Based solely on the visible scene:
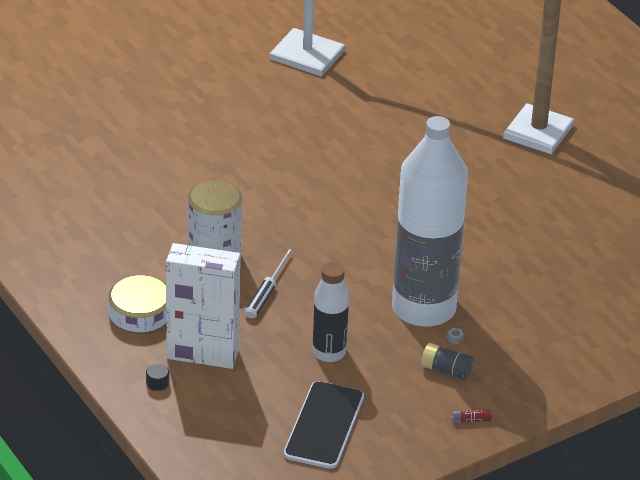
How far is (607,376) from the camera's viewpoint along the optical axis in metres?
3.45

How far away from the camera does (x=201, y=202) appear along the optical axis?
3.52m

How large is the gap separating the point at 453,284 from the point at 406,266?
0.07 meters

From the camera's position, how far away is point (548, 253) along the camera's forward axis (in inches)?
143.21

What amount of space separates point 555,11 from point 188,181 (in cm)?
57.7

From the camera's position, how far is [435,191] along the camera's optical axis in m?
3.36

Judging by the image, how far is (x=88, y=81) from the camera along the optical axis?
3911 millimetres

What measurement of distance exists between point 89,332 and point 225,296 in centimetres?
23.0

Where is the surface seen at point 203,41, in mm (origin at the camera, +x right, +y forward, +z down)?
(-179, 4000, -305)

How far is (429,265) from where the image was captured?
344.2 cm

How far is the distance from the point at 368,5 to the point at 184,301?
88.1 cm

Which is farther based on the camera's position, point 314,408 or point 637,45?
point 637,45

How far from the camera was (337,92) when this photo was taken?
3.91 m

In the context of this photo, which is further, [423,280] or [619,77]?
[619,77]

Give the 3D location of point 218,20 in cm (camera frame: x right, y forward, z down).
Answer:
(-15.8, 404.4, -34.1)

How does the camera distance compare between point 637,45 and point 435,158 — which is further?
point 637,45

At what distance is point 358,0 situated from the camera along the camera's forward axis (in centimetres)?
409.8

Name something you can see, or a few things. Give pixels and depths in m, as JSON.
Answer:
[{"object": "battery", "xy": [446, 361], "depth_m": 3.418}, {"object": "bottle", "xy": [330, 314], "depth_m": 3.397}]
